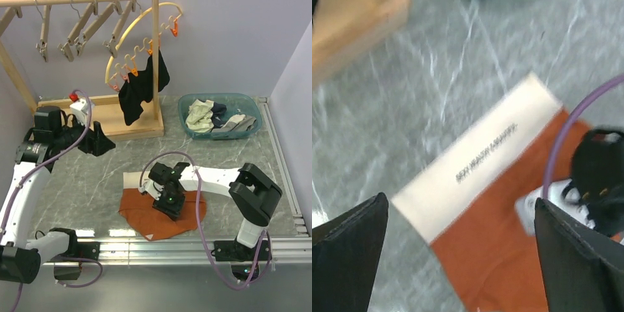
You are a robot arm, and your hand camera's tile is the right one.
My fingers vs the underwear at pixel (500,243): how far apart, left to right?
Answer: 4.1 centimeters to the right
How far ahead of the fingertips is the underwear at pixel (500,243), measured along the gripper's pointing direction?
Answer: 12.1 centimeters
